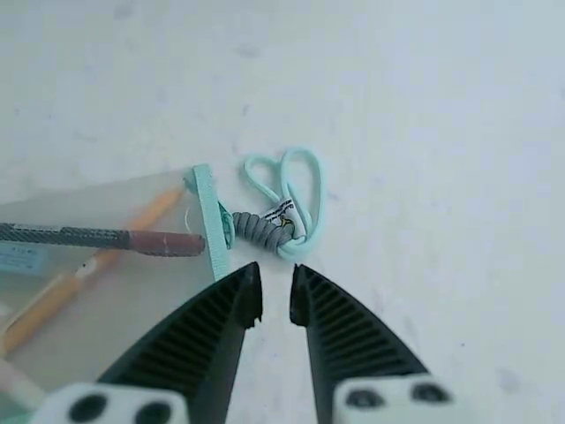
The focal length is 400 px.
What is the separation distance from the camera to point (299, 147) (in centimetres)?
30.2

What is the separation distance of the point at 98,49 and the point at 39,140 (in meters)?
0.096

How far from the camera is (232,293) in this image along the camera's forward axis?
0.117 meters

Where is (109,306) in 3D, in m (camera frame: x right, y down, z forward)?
(-0.112, 0.058, 0.246)

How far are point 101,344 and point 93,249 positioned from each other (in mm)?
61

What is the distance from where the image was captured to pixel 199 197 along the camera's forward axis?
0.273 metres

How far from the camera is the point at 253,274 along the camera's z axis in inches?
5.12

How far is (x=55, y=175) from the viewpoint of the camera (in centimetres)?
28.3

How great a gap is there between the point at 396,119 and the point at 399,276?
0.133 meters

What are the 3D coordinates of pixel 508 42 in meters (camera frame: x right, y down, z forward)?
(0.206, -0.160, 0.377)

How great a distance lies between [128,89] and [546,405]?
0.368 meters

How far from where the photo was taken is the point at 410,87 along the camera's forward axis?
34.3cm

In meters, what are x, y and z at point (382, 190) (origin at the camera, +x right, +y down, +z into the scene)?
(0.069, -0.017, 0.299)

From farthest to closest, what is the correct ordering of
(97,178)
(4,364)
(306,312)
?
(97,178), (4,364), (306,312)

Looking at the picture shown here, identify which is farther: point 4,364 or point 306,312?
point 4,364

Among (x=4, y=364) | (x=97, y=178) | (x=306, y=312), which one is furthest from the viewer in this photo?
(x=97, y=178)

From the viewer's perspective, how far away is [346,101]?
33.1 cm

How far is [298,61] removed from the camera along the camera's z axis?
345mm

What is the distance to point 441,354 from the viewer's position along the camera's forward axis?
0.826ft

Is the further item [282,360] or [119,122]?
[119,122]

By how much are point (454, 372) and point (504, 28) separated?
0.324 meters

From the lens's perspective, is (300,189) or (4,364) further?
(300,189)

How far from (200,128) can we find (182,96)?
3.5cm
